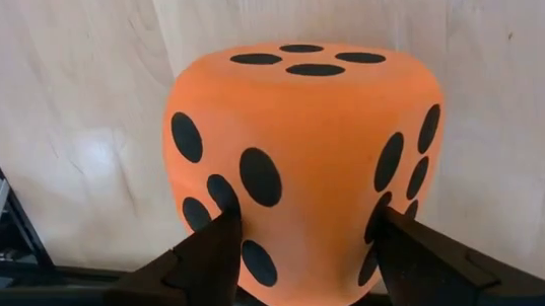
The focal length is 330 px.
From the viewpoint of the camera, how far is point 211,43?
174 millimetres

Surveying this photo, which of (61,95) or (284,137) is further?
(61,95)

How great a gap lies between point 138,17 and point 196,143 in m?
0.12

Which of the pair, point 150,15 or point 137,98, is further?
point 137,98

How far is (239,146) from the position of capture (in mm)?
91

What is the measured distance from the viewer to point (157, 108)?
20.0 centimetres

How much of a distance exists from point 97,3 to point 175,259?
0.17m

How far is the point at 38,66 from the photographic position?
0.21 metres

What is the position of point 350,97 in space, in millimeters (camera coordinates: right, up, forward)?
(20, 14, 85)

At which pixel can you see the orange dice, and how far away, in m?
(302, 172), 0.084 m

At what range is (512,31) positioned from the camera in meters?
0.14

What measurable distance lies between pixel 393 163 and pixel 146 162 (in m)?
0.17

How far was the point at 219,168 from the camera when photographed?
10.0cm

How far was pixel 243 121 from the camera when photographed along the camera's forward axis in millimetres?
88

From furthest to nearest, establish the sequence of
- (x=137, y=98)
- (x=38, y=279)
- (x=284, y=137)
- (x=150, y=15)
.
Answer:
(x=38, y=279), (x=137, y=98), (x=150, y=15), (x=284, y=137)

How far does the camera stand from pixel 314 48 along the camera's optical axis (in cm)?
13.3

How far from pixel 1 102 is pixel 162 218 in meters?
0.14

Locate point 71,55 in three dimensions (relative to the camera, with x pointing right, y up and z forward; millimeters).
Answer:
(-123, 60, 202)
